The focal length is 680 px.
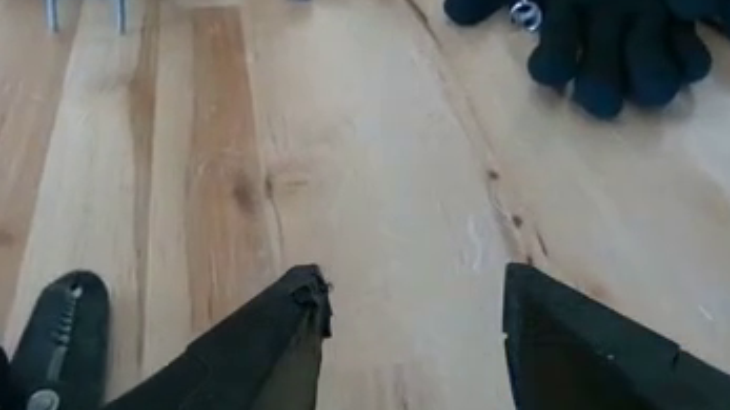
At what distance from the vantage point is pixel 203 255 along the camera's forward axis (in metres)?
0.241

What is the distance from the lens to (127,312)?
0.222 m

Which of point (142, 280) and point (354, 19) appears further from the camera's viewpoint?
point (354, 19)

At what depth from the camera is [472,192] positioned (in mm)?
267

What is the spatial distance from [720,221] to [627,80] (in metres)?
0.081

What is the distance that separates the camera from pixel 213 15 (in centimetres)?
36.8

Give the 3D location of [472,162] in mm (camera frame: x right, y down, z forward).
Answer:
(44, -17, 280)

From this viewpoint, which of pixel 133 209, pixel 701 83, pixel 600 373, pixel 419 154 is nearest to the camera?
pixel 600 373

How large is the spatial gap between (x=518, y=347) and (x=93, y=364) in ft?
0.481

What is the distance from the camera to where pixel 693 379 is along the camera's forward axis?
69mm

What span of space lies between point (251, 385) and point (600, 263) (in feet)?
0.645

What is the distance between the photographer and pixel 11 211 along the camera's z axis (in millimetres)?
256

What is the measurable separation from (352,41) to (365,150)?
0.089 metres

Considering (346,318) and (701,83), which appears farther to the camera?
(701,83)

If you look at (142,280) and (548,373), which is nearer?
(548,373)

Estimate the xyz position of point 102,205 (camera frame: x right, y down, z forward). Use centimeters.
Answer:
(-10.0, 0.0, 25.9)

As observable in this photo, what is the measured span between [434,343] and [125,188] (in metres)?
0.136

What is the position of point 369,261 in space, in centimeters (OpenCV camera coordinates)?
(0.1, 2.0, 24.0)

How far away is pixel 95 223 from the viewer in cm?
25.2

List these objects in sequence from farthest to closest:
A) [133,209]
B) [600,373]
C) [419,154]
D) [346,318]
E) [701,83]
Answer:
[701,83] > [419,154] > [133,209] > [346,318] > [600,373]

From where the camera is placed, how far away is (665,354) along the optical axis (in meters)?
0.075

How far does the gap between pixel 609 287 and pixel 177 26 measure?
255mm

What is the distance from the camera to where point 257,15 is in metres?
0.368
